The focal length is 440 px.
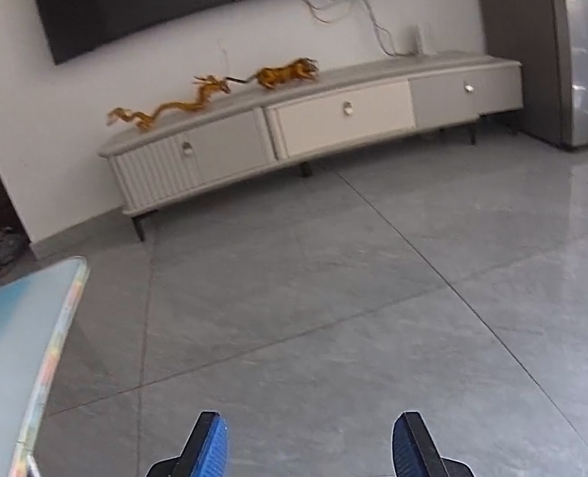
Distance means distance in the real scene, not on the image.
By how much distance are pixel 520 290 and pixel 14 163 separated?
2.056m

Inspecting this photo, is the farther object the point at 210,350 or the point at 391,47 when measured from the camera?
the point at 391,47

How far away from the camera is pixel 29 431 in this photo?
0.890ft

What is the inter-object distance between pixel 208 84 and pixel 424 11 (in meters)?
1.059

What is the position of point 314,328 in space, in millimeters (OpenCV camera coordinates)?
(47, 206, 1002)

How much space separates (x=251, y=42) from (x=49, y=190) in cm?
111.5

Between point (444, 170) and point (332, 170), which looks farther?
point (332, 170)

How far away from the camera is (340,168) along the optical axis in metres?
1.904

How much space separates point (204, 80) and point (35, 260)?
1.206 meters

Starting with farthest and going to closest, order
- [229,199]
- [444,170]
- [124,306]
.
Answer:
[229,199]
[444,170]
[124,306]

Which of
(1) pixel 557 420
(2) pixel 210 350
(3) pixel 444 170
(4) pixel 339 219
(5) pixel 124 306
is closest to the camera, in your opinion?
(1) pixel 557 420

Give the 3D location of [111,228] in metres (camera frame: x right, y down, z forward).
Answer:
(-0.849, -0.068, 1.938)

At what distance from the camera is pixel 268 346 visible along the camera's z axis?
98.5 cm

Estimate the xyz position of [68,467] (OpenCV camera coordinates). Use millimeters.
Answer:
(-500, 474, 770)

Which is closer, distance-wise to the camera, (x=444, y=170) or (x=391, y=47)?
(x=444, y=170)

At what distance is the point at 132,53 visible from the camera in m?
1.641

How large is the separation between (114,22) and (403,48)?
4.143ft

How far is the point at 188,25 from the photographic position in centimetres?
165.1

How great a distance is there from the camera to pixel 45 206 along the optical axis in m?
1.855

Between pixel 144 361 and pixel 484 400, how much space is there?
0.798 metres

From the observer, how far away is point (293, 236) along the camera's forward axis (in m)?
1.434

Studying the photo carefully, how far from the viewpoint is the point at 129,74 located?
167.5 centimetres

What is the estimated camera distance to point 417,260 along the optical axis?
1.151m
